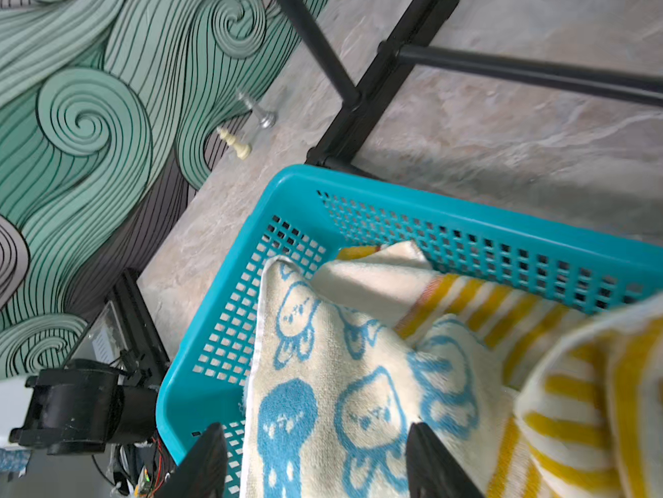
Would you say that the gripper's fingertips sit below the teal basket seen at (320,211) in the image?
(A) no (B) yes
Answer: (B) yes
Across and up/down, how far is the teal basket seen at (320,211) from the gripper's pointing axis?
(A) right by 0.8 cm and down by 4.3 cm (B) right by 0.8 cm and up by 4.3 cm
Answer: (A) right by 0.8 cm and down by 4.3 cm
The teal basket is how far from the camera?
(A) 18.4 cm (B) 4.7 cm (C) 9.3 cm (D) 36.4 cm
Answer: (D) 36.4 cm
